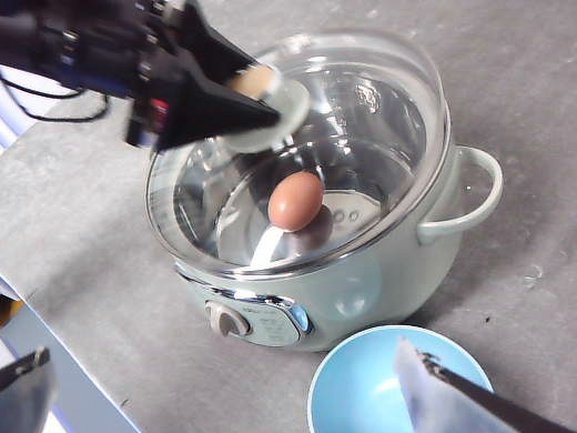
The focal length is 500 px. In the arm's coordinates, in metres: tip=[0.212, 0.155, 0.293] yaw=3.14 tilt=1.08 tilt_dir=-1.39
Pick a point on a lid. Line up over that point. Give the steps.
Lid: at (377, 99)
Going straight down, the gripper lands: below the image
Error right in the image ≈ 0.079 m
Error up in the image ≈ 0.306 m
Image right, in the arm's axes = (cos(yaw), sin(yaw)) = (cos(3.14), sin(3.14)) = (-1.000, 0.002)
Image up, in the arm's axes = (-sin(yaw), cos(yaw)) = (-0.002, -1.000)
Move = error right * image right + error up * image up = 0.079 * (-1.000, 0.002) + 0.306 * (-0.002, -1.000) = (-0.080, -0.306) m
New position = tip + move = (0.212, 0.155) + (-0.080, -0.306) = (0.132, -0.151) m
Distance to move = sqrt((-0.080)^2 + (-0.306)^2) = 0.316 m
Lined up before moving (within 0.02 m)? 0.316 >= 0.02, so no
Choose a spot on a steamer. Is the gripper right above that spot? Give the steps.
Steamer: at (356, 289)
Going straight down, the gripper lands: below the image
Error right in the image ≈ 0.033 m
Error up in the image ≈ 0.142 m
Image right, in the arm's axes = (cos(yaw), sin(yaw)) = (cos(3.14), sin(3.14)) = (-1.000, 0.002)
Image up, in the arm's axes = (-sin(yaw), cos(yaw)) = (-0.002, -1.000)
Move = error right * image right + error up * image up = 0.033 * (-1.000, 0.002) + 0.142 * (-0.002, -1.000) = (-0.033, -0.142) m
New position = tip + move = (0.212, 0.155) + (-0.033, -0.142) = (0.179, 0.013) m
Distance to move = sqrt((-0.033)^2 + (-0.142)^2) = 0.146 m
Lined up (within 0.02 m)? 0.146 >= 0.02, so no
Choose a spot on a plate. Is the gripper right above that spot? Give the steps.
Plate: at (388, 410)
Going straight down, the gripper lands: below the image
Error right in the image ≈ 0.038 m
Error up in the image ≈ 0.090 m
Image right, in the arm's axes = (cos(yaw), sin(yaw)) = (cos(3.14), sin(3.14)) = (-1.000, 0.002)
Image up, in the arm's axes = (-sin(yaw), cos(yaw)) = (-0.002, -1.000)
Move = error right * image right + error up * image up = 0.038 * (-1.000, 0.002) + 0.090 * (-0.002, -1.000) = (-0.038, -0.090) m
New position = tip + move = (0.212, 0.155) + (-0.038, -0.090) = (0.174, 0.065) m
Distance to move = sqrt((-0.038)^2 + (-0.090)^2) = 0.098 m
Lined up (within 0.02 m)? 0.098 >= 0.02, so no
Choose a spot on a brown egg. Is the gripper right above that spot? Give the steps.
Brown egg: at (295, 200)
Going straight down, the gripper lands: below the image
Error right in the image ≈ -0.003 m
Error up in the image ≈ 0.247 m
Image right, in the arm's axes = (cos(yaw), sin(yaw)) = (cos(3.14), sin(3.14)) = (-1.000, 0.002)
Image up, in the arm's axes = (-sin(yaw), cos(yaw)) = (-0.002, -1.000)
Move = error right * image right + error up * image up = -0.003 * (-1.000, 0.002) + 0.247 * (-0.002, -1.000) = (0.003, -0.247) m
New position = tip + move = (0.212, 0.155) + (0.003, -0.247) = (0.215, -0.092) m
Distance to move = sqrt(0.003^2 + (-0.247)^2) = 0.247 m
Lined up (within 0.02 m)? 0.247 >= 0.02, so no
